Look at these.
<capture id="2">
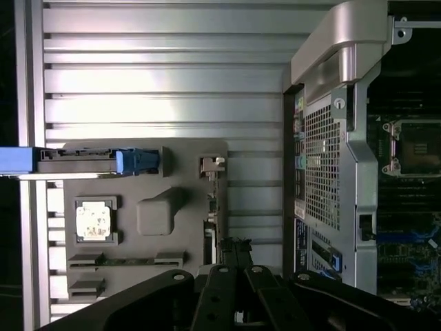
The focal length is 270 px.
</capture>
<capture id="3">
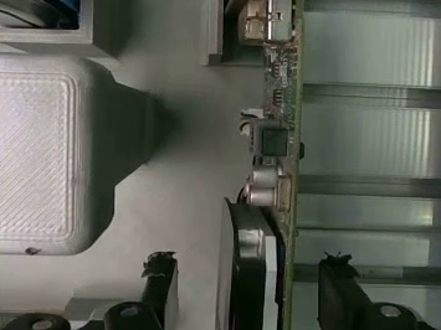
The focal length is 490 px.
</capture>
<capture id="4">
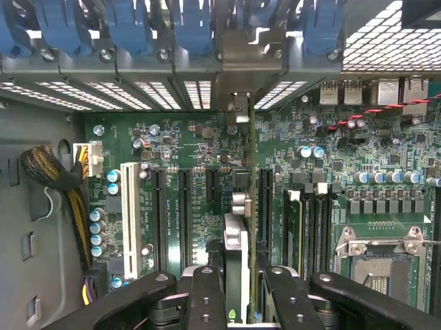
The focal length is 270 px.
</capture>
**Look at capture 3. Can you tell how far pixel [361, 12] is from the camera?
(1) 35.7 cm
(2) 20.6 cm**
2

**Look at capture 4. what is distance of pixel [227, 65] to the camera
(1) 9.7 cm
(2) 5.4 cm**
1

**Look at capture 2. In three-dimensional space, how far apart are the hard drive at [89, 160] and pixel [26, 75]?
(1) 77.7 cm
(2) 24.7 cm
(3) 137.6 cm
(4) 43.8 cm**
2

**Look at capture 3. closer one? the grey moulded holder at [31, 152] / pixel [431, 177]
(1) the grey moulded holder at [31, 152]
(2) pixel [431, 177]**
1

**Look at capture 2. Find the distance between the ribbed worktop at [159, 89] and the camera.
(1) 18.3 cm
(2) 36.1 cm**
2

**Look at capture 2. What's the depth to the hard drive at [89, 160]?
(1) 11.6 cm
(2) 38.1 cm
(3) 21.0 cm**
3

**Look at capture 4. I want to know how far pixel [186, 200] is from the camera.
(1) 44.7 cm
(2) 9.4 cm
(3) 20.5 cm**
3

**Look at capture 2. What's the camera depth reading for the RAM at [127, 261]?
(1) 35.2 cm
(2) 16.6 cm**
1

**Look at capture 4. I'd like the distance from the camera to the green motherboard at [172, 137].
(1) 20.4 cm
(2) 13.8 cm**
1

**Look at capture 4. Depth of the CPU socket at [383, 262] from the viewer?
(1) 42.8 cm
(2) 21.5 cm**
2

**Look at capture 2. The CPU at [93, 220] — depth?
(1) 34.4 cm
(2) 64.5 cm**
1

